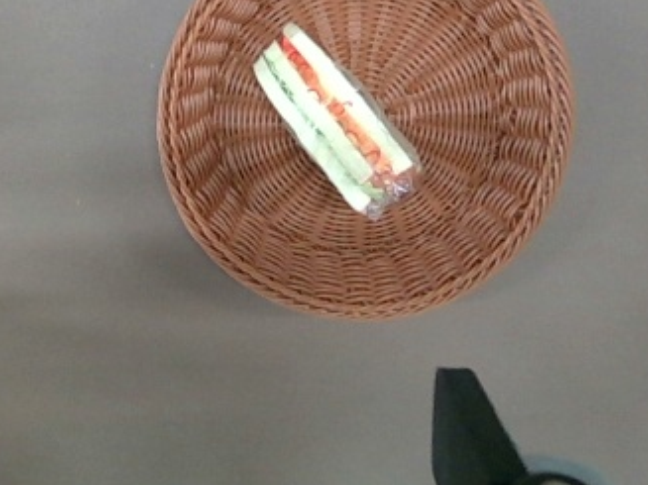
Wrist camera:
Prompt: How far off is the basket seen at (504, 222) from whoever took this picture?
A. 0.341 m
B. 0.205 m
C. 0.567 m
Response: C.

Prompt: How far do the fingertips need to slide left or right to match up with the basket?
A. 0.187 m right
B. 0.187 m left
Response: A.

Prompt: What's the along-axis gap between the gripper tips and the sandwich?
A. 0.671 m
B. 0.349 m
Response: B.

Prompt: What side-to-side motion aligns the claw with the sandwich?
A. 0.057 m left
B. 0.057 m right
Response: B.

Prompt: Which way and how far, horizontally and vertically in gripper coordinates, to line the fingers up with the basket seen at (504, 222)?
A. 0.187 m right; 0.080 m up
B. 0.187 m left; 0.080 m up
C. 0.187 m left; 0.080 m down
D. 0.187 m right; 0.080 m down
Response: D.

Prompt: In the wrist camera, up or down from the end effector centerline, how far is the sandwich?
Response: 0.003 m up

